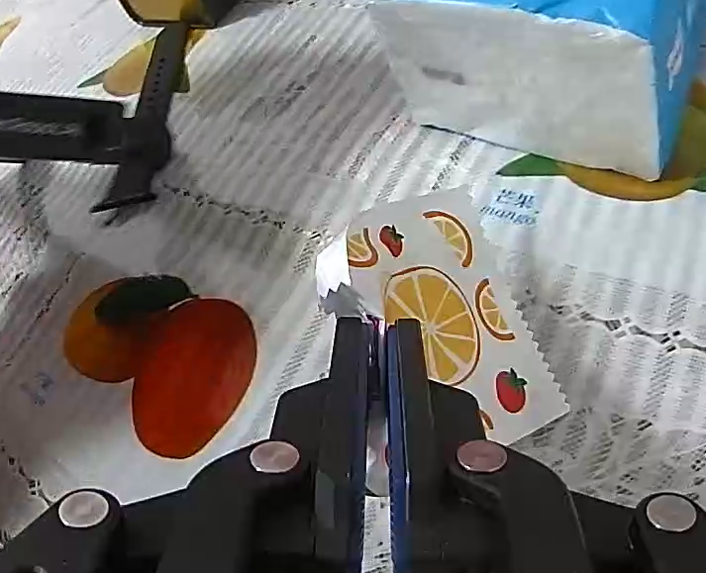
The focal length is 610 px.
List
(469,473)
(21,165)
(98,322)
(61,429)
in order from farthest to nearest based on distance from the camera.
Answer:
(21,165), (98,322), (61,429), (469,473)

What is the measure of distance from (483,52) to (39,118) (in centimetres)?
13.8

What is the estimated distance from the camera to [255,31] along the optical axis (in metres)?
0.278

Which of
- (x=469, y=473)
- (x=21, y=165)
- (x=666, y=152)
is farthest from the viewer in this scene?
(x=21, y=165)

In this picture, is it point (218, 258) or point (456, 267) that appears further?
point (218, 258)

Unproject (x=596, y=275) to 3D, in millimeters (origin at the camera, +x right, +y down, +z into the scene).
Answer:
(66, -1, 156)

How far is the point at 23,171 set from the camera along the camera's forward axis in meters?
0.280

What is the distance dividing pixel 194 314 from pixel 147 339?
0.063ft

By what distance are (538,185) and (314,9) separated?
158 mm

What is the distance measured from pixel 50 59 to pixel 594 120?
13.53 inches

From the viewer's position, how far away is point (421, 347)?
0.107 meters

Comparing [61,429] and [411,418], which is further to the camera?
[61,429]

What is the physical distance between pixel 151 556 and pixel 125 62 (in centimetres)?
30.2

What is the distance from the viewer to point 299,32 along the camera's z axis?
0.265 metres

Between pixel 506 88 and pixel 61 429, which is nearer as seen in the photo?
pixel 506 88

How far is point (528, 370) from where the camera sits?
137mm

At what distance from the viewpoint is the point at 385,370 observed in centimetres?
11.0

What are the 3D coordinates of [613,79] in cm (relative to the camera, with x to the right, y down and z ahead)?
(6.8, -5.2, 14.1)

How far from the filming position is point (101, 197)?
0.246 meters

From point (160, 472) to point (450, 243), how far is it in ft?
0.347

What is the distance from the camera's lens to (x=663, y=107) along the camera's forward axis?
0.146 metres

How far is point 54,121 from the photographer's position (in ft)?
0.567

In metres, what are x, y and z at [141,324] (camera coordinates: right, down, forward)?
(-0.072, 0.015, 0.200)
